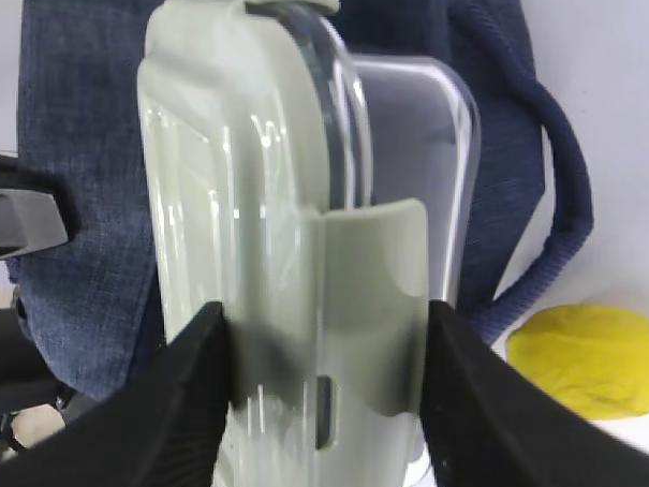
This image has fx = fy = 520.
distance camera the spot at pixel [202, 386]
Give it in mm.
92 mm
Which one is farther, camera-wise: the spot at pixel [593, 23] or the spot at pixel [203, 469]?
The spot at pixel [593, 23]
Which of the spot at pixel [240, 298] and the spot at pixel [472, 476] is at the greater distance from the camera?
The spot at pixel [240, 298]
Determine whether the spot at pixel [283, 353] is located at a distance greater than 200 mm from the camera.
No
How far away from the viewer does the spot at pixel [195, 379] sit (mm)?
88 mm
